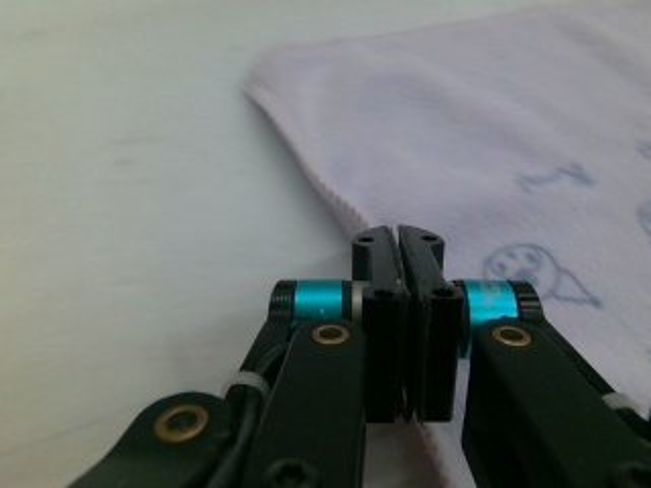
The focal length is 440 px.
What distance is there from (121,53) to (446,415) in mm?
161

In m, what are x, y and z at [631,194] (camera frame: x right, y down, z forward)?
(0.100, -0.016, 0.138)

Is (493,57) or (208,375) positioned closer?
(208,375)

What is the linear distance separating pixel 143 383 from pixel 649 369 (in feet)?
0.368

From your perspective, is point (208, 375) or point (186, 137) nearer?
point (208, 375)

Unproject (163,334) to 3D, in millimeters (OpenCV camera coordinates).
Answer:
(-38, 22, 108)

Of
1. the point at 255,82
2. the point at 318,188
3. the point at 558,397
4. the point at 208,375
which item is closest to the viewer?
the point at 558,397

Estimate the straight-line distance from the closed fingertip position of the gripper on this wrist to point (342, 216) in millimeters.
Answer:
19

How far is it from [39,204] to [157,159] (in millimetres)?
33

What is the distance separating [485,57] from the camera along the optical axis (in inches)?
6.77

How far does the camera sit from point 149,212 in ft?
0.414

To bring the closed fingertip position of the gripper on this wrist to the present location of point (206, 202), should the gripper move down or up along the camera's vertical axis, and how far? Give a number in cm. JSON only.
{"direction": "up", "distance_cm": 1.9}

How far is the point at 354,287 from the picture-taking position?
0.083 metres

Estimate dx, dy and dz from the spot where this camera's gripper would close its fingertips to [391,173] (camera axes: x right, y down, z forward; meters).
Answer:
(0.004, -0.028, 0.018)

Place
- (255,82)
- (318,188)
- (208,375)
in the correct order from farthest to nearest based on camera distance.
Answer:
1. (255,82)
2. (318,188)
3. (208,375)

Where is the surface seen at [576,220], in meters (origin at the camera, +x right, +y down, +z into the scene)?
(0.077, -0.007, 0.131)

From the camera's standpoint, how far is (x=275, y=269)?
118 millimetres

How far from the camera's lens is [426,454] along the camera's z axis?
0.080 m

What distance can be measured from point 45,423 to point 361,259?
0.075 meters

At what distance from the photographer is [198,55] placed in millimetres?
164

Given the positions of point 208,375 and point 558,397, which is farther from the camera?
point 208,375

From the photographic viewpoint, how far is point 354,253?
0.311 feet

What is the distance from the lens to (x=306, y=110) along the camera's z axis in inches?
5.95

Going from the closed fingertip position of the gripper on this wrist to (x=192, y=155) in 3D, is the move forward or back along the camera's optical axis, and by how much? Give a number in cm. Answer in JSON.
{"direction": "forward", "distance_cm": 2.5}

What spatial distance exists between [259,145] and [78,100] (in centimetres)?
6.2

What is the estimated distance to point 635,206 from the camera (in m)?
0.135
